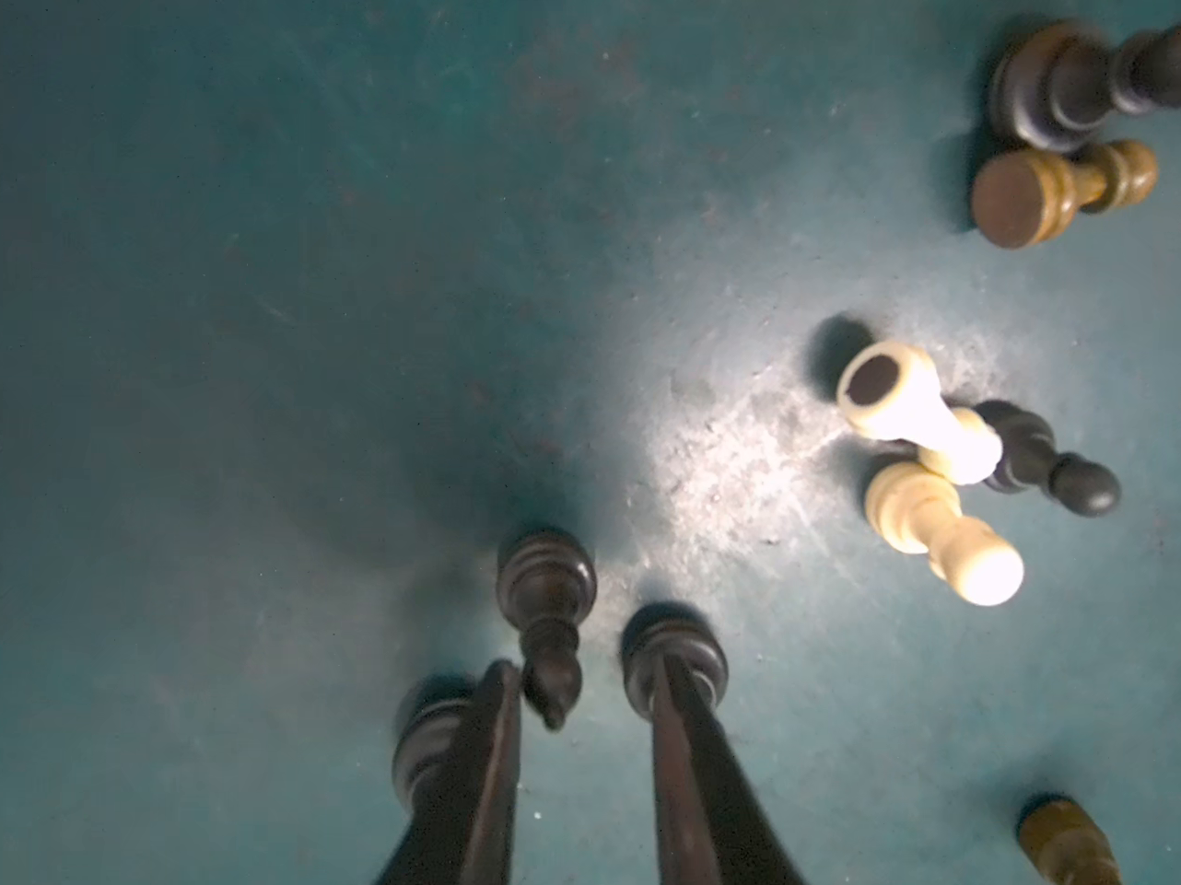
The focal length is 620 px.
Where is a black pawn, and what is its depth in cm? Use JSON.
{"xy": [546, 588], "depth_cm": 11.2}
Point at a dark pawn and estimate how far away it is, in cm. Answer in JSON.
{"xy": [1081, 484], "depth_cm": 10.2}
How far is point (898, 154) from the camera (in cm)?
11.1
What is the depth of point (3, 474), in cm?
11.2
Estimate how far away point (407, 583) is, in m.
0.121
